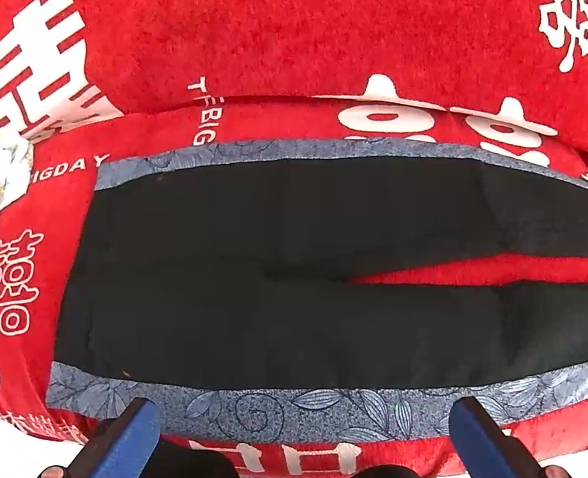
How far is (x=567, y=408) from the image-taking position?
0.279 m

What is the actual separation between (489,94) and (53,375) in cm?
69.8

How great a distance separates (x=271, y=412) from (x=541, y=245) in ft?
1.231

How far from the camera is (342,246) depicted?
363mm

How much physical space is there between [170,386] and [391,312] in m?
0.239

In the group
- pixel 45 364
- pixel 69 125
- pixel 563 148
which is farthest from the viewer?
pixel 69 125

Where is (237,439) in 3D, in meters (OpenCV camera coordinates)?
(-0.060, 0.203, 0.308)

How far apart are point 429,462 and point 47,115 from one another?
2.561 feet

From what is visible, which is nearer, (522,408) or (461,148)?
(522,408)

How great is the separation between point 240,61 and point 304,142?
150 millimetres

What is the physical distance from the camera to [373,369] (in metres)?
0.304

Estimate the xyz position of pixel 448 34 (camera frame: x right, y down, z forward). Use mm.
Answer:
(194, -279, 363)

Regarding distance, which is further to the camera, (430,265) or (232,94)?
(232,94)

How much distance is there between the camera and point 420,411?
0.969 ft

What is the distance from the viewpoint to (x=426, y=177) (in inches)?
15.55

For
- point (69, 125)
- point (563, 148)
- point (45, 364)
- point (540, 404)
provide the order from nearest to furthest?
point (540, 404), point (45, 364), point (563, 148), point (69, 125)

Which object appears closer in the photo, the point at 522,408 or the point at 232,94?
the point at 522,408

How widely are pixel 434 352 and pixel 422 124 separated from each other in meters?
0.320

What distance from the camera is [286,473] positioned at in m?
0.330

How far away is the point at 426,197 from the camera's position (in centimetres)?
38.1

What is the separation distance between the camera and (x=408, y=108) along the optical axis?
473mm

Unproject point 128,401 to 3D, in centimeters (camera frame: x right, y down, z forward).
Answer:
(-18.9, 17.3, 32.3)

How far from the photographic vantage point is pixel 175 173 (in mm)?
441
